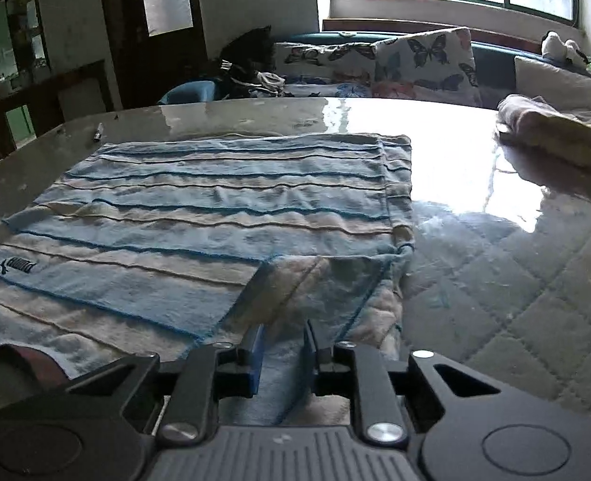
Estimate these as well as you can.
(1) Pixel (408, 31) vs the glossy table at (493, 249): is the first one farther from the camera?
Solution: Yes
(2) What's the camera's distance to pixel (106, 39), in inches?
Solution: I'd estimate 83.8 in.
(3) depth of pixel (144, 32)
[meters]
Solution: The depth is 2.297 m.
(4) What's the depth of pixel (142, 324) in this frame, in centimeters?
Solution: Roughly 18.2 cm.
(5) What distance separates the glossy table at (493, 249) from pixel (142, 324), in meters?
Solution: Just about 0.236 m.
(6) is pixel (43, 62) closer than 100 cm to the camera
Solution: No
